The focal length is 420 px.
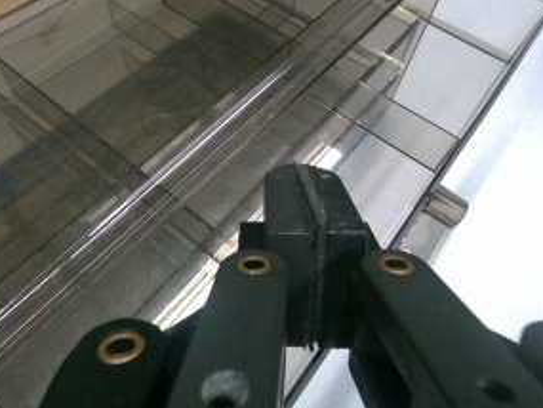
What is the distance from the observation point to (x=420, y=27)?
7.58 inches

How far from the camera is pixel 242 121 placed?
107 mm

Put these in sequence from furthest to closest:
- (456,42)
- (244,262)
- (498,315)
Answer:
(456,42)
(498,315)
(244,262)

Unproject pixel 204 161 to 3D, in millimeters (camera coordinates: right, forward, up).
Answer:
(-17, 102, 11)

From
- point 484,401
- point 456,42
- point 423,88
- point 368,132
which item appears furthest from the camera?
point 456,42

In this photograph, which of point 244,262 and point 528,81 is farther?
point 528,81

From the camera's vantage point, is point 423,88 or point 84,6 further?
point 423,88

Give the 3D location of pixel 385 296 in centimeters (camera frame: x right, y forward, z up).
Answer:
(1.8, 6.7, -1.5)

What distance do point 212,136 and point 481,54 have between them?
0.839ft

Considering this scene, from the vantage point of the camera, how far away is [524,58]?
0.288m

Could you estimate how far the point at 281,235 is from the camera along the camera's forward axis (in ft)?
0.273

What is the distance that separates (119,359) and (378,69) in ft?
0.555

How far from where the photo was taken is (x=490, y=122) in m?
0.255

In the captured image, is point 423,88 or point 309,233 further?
point 423,88

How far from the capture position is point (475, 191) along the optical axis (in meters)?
0.229

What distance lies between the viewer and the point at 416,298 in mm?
67

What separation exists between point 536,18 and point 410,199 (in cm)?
20.4

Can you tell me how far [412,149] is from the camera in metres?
0.239

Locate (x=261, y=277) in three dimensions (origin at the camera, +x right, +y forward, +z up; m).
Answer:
(-0.002, 0.072, -0.013)

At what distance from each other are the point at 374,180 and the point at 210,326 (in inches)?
7.10

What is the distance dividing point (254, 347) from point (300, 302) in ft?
0.095

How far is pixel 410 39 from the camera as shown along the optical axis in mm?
194

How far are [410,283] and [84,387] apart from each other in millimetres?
51
